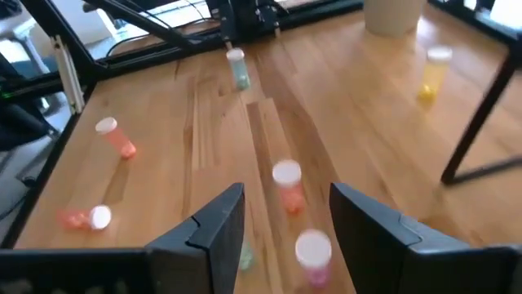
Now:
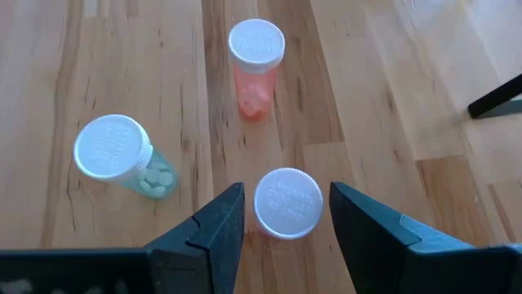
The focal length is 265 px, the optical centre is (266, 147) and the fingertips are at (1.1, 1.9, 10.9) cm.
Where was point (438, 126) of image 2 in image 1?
[421, 196]
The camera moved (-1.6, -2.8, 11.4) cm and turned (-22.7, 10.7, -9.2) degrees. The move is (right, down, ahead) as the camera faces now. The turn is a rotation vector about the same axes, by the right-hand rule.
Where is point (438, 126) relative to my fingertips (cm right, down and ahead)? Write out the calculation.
Same point in image 1: (421, 196)
Lens distortion: small
Corrected for the turn = (421, 196) rotated by (22.7, -10.7, 9.2) degrees = (359, 109)
Disparity in x = 359 - 438 = -79 px
Pixels from centre = 359 - 266 = 93 px
Depth = (focal length × move right - pixels from centre × move ahead) / disparity = (265 × (-1.6) - 93 × 11.4) / (-79) = (-424 - 1060.2) / (-79) = -1484.2 / (-79) = 18.8 cm
Right of the camera = (x - centre x) × depth / focal length = (438 - 266) × 18.8 / 265 = 12.2 cm
Down from the camera = (y - centre y) × depth / focal length = (126 - 147) × 18.8 / 265 = -1.5 cm
Offset = (right, down, depth) - fingertips = (12.2, -1.5, 18.8) - (1.1, 1.9, 10.9) = (11.1, -3.4, 7.9) cm
If I closed now, would that point be between the fingertips? no
